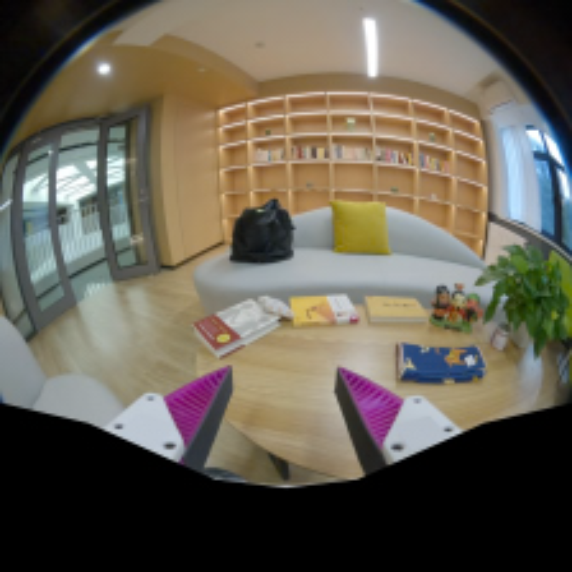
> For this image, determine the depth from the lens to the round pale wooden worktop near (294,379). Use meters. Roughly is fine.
approximately 0.47 meters
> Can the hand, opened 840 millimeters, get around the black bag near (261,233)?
yes
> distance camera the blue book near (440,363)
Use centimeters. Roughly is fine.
approximately 43 centimeters
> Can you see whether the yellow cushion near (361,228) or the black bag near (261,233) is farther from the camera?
the yellow cushion
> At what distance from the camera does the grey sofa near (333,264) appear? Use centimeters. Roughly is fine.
approximately 127 centimeters
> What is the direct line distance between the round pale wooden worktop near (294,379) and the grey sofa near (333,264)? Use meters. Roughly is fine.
approximately 0.91 meters
